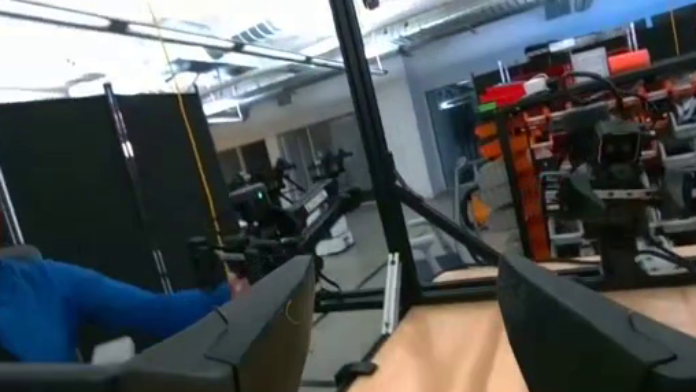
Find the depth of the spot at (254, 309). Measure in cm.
I'd estimate 7.6 centimeters.
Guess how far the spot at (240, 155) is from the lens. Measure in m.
Maybe 4.785 meters.
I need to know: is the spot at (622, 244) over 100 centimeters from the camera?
no
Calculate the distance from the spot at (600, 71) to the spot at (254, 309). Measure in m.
approx 2.403 meters
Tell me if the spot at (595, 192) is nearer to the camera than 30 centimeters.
no
